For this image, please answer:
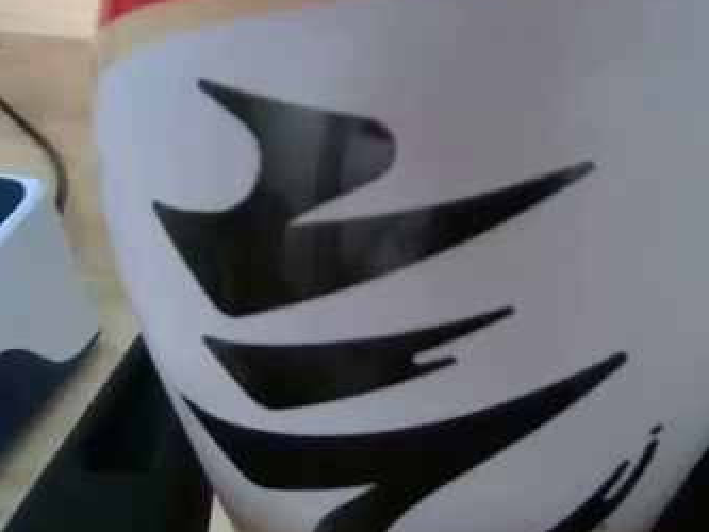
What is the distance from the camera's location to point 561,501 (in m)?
0.069

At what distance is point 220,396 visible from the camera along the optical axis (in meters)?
0.069

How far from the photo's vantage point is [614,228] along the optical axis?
54mm

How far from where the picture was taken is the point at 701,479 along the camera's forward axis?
8.0cm

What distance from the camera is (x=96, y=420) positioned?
8.6 cm

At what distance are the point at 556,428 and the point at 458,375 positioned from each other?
0.012 metres

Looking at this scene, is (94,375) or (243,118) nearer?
(243,118)

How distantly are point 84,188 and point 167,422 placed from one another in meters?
0.306

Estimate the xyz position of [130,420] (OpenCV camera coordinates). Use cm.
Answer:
(-2.8, 2.0, 8.9)

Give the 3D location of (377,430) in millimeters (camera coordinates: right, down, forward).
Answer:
(2, 15, 64)

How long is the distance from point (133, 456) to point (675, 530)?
6.8 centimetres

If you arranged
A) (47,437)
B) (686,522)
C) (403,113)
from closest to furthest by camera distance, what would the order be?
(403,113)
(686,522)
(47,437)

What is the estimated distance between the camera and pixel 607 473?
0.069 metres

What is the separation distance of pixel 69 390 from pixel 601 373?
22.8cm

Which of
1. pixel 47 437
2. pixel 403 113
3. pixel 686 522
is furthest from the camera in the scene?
pixel 47 437

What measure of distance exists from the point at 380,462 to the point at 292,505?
13mm

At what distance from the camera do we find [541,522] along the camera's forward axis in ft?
0.231

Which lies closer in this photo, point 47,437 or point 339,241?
point 339,241

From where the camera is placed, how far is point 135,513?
7.4 centimetres

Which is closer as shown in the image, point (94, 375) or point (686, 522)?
point (686, 522)

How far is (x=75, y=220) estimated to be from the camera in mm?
341

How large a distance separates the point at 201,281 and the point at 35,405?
195 mm

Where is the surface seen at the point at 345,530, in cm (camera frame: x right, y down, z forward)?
(-0.1, 2.8, 7.2)
